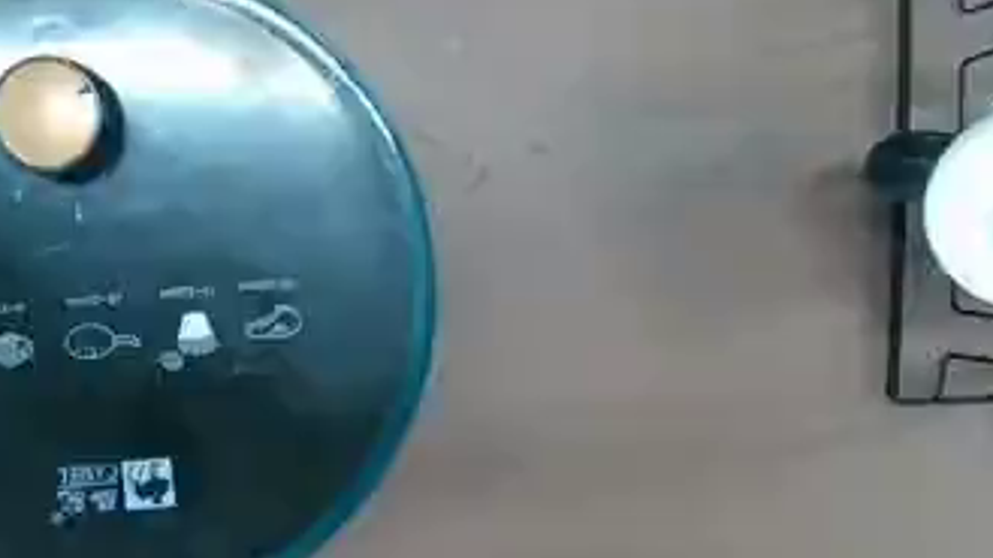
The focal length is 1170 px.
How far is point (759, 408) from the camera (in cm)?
63.5
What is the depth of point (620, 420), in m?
0.635
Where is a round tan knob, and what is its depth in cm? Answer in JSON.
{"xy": [49, 107], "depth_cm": 33.3}
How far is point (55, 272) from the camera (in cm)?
35.9
